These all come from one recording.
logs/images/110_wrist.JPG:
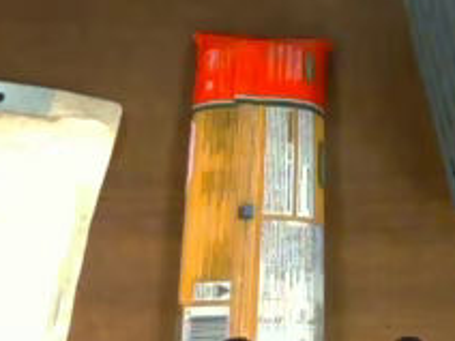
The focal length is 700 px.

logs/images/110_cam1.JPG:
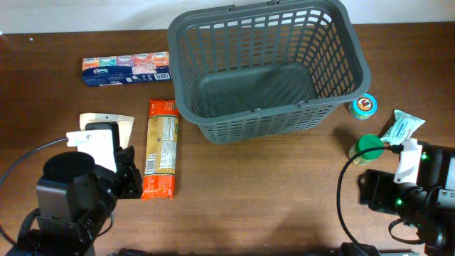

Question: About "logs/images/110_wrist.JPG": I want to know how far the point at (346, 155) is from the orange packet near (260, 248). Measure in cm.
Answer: 9.8

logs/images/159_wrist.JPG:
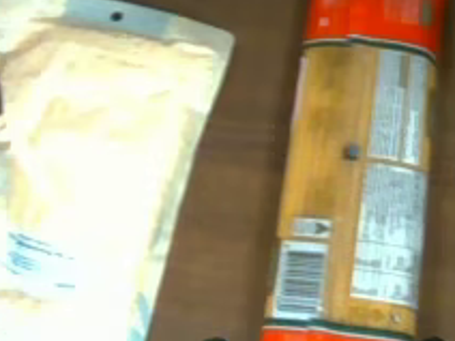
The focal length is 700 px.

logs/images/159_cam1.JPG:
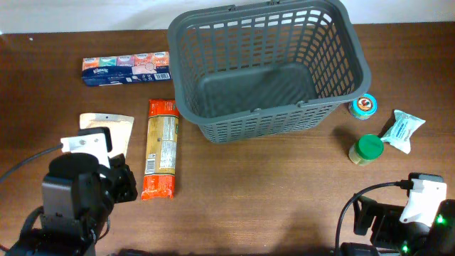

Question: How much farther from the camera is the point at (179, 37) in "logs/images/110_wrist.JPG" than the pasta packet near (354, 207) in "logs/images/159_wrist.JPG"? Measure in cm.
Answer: 11.5

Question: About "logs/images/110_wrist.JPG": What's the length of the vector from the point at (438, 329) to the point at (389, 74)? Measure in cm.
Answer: 18.6

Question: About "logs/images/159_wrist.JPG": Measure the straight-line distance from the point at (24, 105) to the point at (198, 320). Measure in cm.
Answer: 16.9

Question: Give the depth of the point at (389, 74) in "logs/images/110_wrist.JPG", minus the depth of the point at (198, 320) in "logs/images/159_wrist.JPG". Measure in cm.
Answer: 7.9

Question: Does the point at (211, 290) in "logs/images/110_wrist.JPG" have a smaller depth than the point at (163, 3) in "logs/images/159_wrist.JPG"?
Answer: Yes.

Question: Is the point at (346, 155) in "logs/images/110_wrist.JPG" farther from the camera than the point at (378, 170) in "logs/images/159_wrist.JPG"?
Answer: Yes.

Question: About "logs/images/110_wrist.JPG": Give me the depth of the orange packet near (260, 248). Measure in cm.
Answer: 42.3

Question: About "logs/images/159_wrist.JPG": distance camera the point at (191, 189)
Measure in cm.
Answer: 44.7

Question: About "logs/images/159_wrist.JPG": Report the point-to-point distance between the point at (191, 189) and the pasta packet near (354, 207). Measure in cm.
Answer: 10.5

